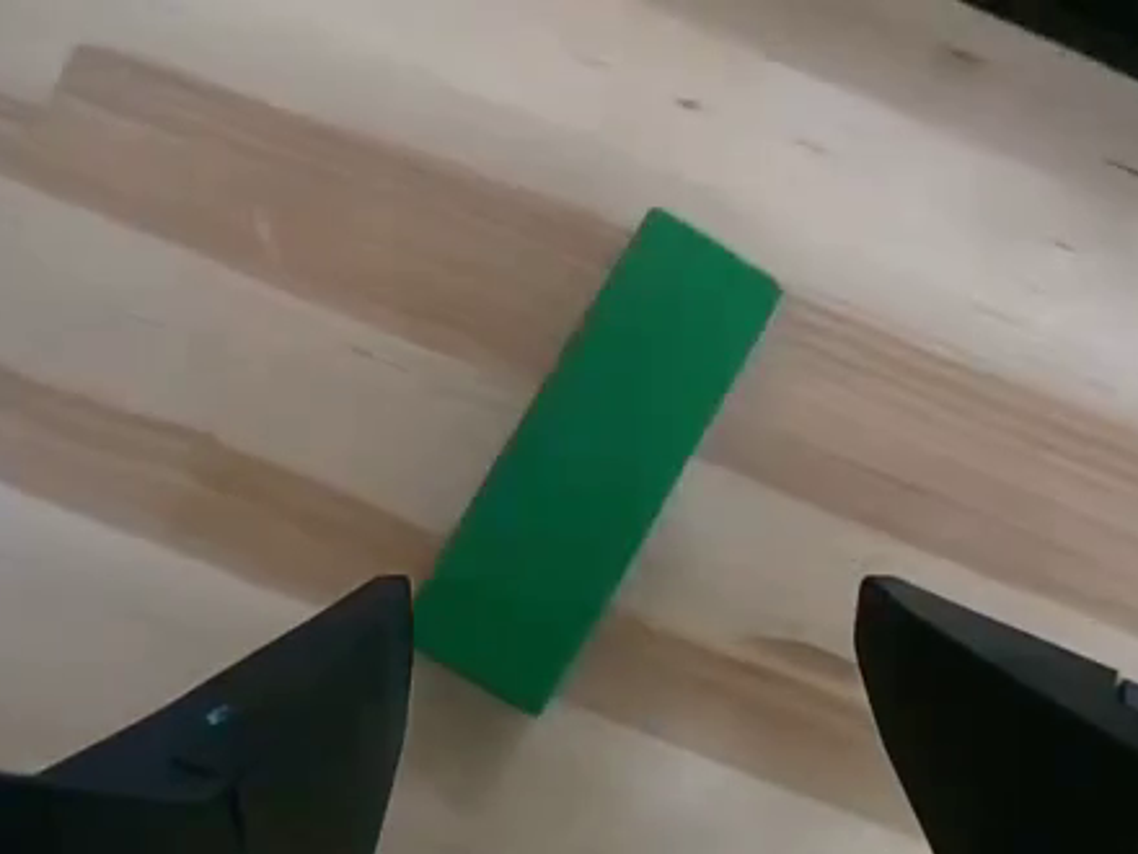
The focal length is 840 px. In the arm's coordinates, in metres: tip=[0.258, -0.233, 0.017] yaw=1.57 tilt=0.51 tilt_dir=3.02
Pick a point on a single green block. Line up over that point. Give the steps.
Single green block: pixel (598, 500)
Going straight down, the gripper lands at: (627, 605)
Offset right in the picture ≈ -0.005 m
Offset up in the picture ≈ 0.016 m
Picture right, in the arm's axes = (cos(yaw), sin(yaw)) = (cos(1.57), sin(1.57)) = (0.001, 1.000)
Picture up, in the arm's axes = (-sin(yaw), cos(yaw)) = (-1.000, 0.001)
Move = offset right × picture right + offset up × picture up = -0.005 × (0.001, 1.000) + 0.016 × (-1.000, 0.001) = (-0.016, -0.005) m
Goal = tip + move = (0.258, -0.233) + (-0.016, -0.005) = (0.242, -0.238) m
Distance to move = √((-0.016)² + (-0.005)²) = 0.017 m
Lined up to begin with (within 0.02 m)? 0.017 < 0.02, so yes
